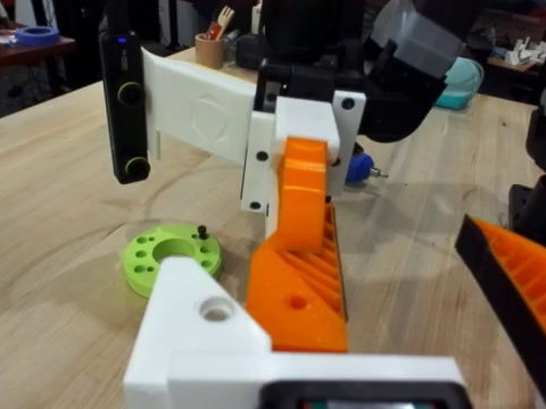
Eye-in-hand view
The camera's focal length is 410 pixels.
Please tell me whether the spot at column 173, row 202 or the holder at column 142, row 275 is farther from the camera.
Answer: the spot at column 173, row 202
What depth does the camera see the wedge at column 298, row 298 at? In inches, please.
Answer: 3.9 inches
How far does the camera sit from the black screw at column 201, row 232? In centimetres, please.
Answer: 38.6 centimetres
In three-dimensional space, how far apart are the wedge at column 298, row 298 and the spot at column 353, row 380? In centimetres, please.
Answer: 3.1 centimetres
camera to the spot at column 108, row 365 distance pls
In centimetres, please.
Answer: 29.7 centimetres
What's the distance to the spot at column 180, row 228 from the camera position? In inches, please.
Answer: 15.6 inches
